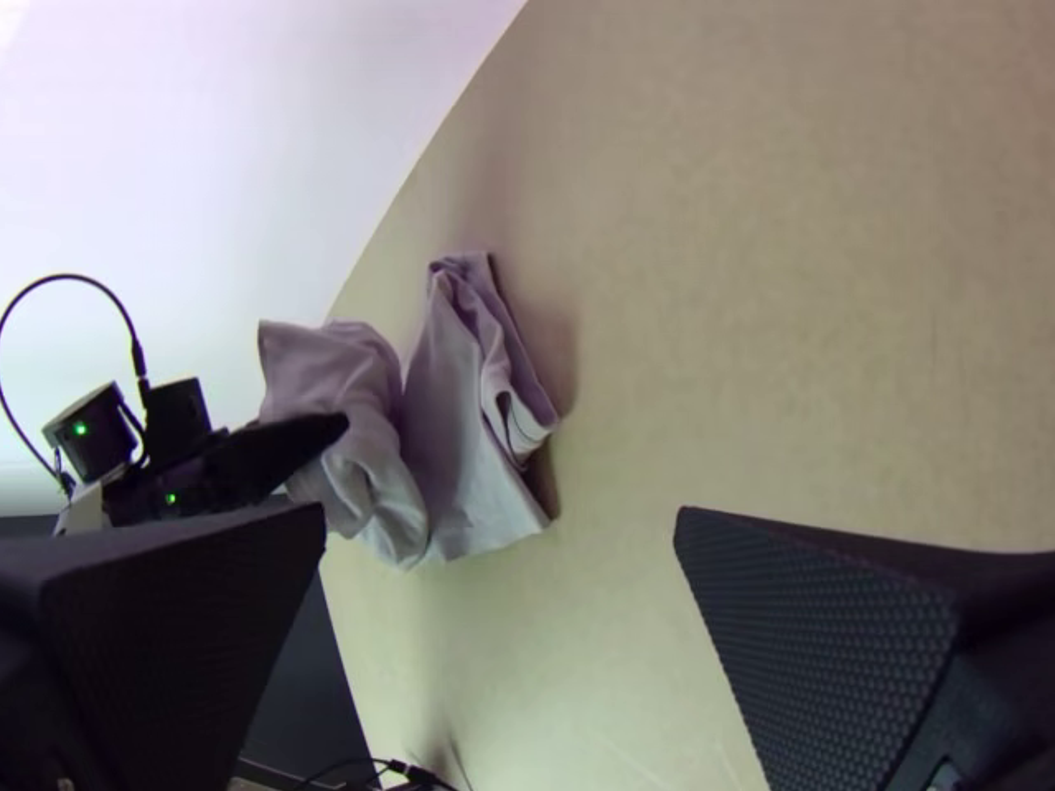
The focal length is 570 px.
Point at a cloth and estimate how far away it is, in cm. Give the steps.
Pixel: (431, 430)
Endpoints: (318, 458), (537, 379)
Size in pixels = √((537 - 318)² + (458 - 379)²) = 233 px
Actual size ≈ 16.5 cm
Depth = focal length · actual size / size in pixels = 570 · 16.5 / 233 = 40.4 cm
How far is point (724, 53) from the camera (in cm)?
23.6
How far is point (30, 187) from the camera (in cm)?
37.9
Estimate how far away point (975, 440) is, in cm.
15.6
